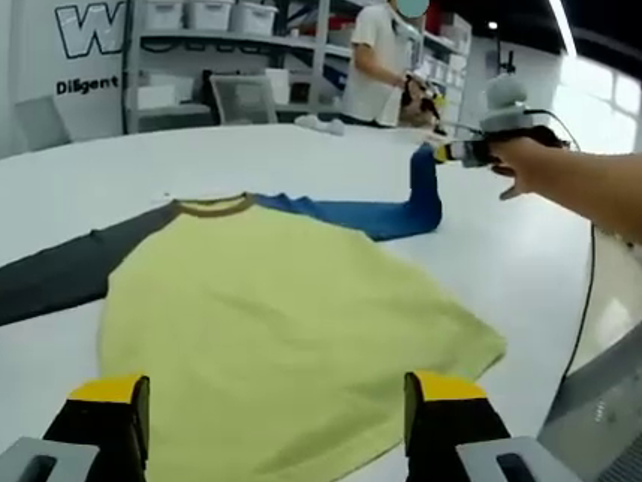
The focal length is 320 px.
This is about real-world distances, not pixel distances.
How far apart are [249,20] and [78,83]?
1.399 metres

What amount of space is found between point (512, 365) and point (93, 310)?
41.4 centimetres

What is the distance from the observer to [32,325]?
0.197 metres

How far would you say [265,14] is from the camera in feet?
6.226

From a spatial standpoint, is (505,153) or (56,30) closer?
(505,153)

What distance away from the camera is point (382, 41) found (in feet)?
4.527

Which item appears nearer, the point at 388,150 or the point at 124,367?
the point at 124,367

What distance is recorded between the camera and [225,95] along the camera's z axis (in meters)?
1.568

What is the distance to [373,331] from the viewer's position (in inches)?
11.11

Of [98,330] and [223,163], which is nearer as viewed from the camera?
[98,330]

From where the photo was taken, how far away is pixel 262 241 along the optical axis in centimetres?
39.6

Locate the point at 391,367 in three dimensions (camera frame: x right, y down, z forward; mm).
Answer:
(61, 104, 247)

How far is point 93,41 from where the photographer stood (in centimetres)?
159.7

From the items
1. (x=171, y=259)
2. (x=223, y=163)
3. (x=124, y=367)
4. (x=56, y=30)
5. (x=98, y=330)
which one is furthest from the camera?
(x=56, y=30)

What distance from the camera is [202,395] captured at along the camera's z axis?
0.195 m

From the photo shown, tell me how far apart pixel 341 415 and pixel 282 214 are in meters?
0.323

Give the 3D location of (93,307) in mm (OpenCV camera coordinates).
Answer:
(-214, 66, 242)

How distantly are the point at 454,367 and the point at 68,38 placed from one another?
9.241ft

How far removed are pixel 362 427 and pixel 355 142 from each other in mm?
1027

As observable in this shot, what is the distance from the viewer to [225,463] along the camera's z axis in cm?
15.4

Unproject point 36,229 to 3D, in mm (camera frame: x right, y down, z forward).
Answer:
(-408, -15, 325)

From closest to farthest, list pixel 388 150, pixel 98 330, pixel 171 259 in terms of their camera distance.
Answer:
pixel 98 330 < pixel 171 259 < pixel 388 150

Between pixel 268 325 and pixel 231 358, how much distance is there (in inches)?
1.96
